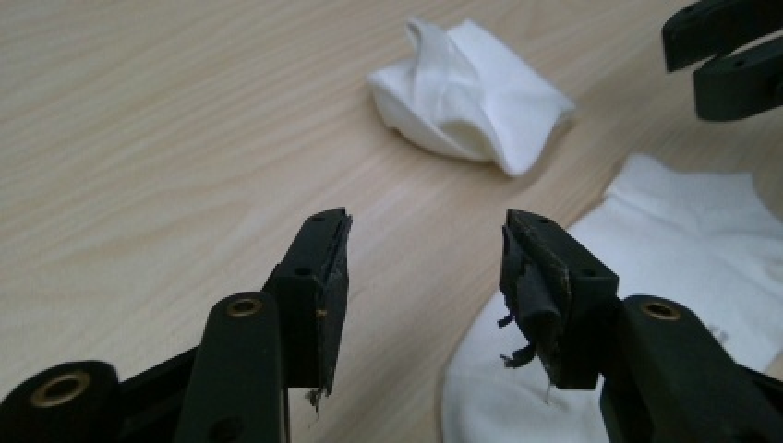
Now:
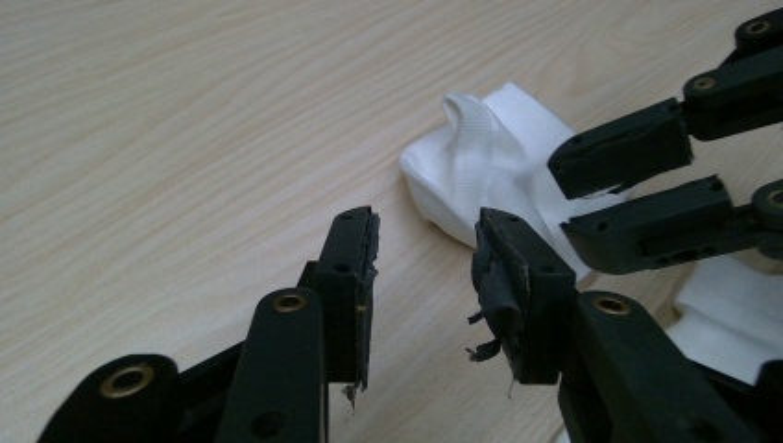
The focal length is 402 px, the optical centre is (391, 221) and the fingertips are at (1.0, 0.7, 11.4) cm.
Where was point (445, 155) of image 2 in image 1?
[408, 78]
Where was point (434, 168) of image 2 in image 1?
[398, 87]
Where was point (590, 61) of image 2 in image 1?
[544, 12]
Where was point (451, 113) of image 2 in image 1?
[412, 36]
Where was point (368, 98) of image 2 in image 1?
[341, 35]
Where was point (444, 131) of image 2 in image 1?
[407, 61]
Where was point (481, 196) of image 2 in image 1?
[437, 101]
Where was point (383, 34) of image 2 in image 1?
out of view
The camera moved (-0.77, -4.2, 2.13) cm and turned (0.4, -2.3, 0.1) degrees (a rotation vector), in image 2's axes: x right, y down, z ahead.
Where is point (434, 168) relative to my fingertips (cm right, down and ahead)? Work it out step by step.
Same point in image 1: (398, 87)
Lens distortion: small
Without the rotation = (398, 87) rotated by (-0.4, 2.3, -0.1) degrees = (414, 90)
Shift in y = 90 - 168 = -78 px
Pixels from centre = 90 - 221 = -131 px
Depth = (focal length × move down - pixels from centre × move ahead) / shift = (402 × (-4.2) - (-131) × 2.13) / (-78) = (-1688.4 - (-279.03)) / (-78) = -1409.37 / (-78) = 18.1 cm
Right of the camera = (x - centre x) × depth / focal length = (434 - 391) × 18.1 / 402 = 1.9 cm
Down from the camera = (y - centre y) × depth / focal length = (168 - 221) × 18.1 / 402 = -2.4 cm
Offset = (right, down, depth) - fingertips = (1.9, -2.4, 18.1) - (1.0, 0.7, 11.4) = (0.9, -3.1, 6.7) cm
If I closed now, would that point be between the fingertips? no
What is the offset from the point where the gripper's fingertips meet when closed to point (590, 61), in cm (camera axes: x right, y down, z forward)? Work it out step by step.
Same point in image 1: (544, 12)
Lens distortion: small
Without the rotation = (544, 12) rotated by (-0.4, 2.3, -0.1) degrees = (562, 12)
Shift in y = 12 - 61 = -49 px
Pixels from centre = 12 - 221 = -209 px
Depth = (focal length × move down - pixels from centre × move ahead) / shift = (402 × (-4.2) - (-209) × 2.13) / (-49) = (-1688.4 - (-445.17)) / (-49) = -1243.23 / (-49) = 25.4 cm
Right of the camera ≈ 12.6 cm
Down from the camera ≈ -10.2 cm
Offset = (right, down, depth) - fingertips = (12.6, -10.2, 25.4) - (1.0, 0.7, 11.4) = (11.6, -10.9, 14.0) cm
If I closed now, would that point be between the fingertips? no
